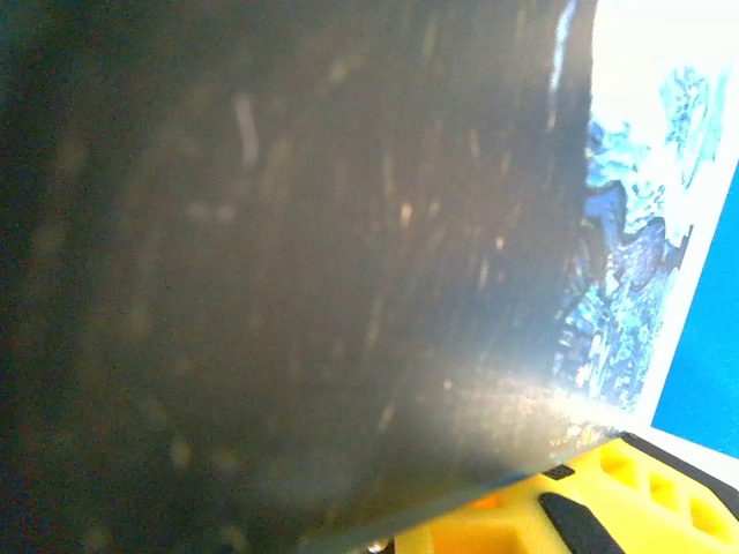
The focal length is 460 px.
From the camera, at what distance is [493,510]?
0.194 ft

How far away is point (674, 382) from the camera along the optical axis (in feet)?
1.712

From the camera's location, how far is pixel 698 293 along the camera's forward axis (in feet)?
1.639

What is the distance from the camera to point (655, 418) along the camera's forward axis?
53.7cm

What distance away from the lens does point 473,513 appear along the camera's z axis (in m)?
0.059

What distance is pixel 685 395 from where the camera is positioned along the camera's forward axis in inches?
20.35

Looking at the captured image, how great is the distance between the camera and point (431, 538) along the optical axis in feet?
0.188

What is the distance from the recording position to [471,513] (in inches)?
2.30
